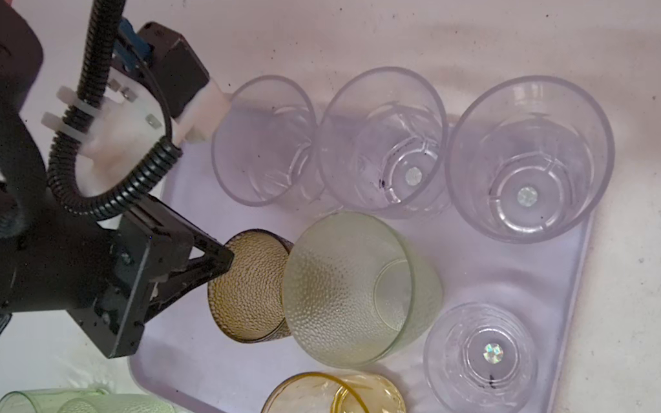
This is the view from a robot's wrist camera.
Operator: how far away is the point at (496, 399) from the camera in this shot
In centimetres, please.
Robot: Around 27.8 cm.
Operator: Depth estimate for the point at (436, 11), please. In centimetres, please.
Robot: Close to 36.5 cm.
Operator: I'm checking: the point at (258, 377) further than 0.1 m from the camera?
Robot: Yes
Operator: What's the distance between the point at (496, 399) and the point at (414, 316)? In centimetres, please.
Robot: It's about 12.0 cm.
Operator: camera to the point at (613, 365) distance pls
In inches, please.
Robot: It's about 10.0 in away.
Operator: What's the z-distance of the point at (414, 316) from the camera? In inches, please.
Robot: Roughly 8.4 in from the viewpoint.
